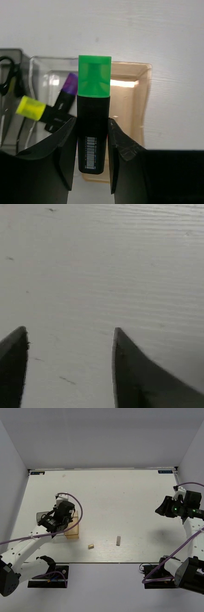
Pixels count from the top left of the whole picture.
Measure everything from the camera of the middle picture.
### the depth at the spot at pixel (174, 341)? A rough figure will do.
~29 cm

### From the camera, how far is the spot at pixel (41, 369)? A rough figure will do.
~34 cm

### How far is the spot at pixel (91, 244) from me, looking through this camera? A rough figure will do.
~31 cm

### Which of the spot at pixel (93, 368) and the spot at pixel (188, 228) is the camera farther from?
the spot at pixel (93, 368)

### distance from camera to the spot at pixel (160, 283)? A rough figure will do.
~29 cm

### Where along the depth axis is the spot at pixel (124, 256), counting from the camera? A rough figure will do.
~30 cm

